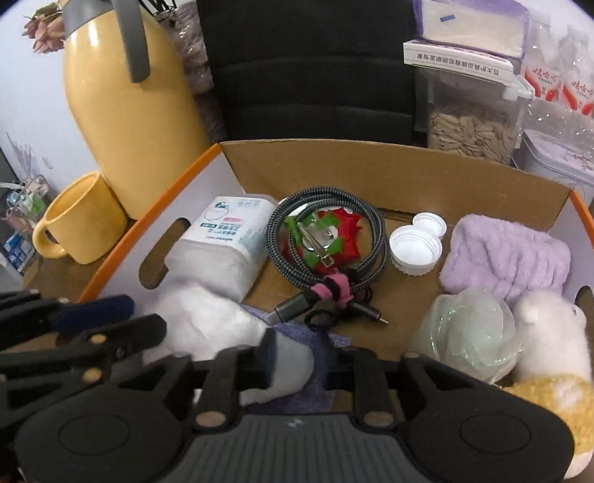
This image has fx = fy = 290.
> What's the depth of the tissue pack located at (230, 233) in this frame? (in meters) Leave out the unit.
0.200
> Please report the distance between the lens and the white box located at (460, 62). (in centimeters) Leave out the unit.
17.0
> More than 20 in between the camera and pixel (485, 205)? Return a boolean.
False
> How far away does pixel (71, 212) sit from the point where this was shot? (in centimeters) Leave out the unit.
23.5
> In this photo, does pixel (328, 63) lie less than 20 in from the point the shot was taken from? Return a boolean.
True
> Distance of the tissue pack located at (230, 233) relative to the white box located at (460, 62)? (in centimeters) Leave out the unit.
23.1
